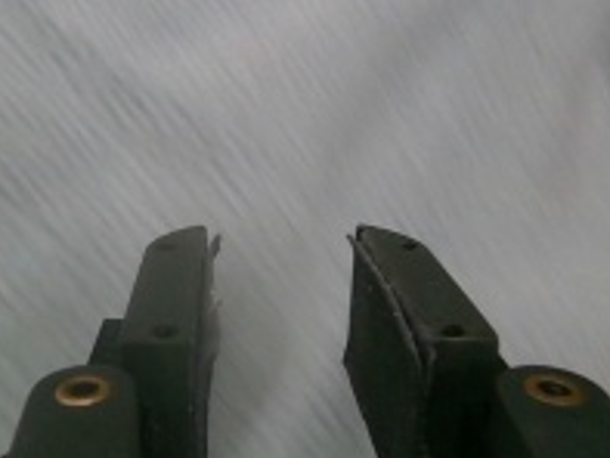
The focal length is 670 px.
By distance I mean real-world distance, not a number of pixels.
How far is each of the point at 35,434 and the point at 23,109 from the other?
117 millimetres

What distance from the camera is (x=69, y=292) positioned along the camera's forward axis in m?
0.138

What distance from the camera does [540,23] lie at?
0.234m

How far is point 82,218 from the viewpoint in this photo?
0.495ft

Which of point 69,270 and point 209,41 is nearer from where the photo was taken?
point 69,270

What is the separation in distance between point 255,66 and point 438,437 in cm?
13.3

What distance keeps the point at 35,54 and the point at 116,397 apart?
12.7cm

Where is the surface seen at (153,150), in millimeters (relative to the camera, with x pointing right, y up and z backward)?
(-38, 20, -166)

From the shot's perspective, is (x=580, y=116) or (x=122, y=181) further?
(x=580, y=116)

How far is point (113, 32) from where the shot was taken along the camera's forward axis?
17.8cm

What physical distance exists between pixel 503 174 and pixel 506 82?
35mm

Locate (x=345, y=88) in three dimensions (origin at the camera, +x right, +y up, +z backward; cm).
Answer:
(1.1, 4.1, -19.8)

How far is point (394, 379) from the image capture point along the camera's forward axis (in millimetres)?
85

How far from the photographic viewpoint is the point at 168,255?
0.093 metres

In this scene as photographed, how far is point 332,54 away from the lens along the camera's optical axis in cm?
20.2

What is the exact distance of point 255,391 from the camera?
5.71 inches

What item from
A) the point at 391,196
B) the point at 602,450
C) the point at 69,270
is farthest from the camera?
the point at 391,196

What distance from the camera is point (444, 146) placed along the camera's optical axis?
0.203m

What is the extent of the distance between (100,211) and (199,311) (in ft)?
0.270

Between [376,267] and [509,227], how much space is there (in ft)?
0.373

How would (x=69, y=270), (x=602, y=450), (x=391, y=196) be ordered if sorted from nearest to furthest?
(x=602, y=450) → (x=69, y=270) → (x=391, y=196)

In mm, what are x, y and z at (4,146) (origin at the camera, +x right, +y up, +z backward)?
(-71, 19, -151)
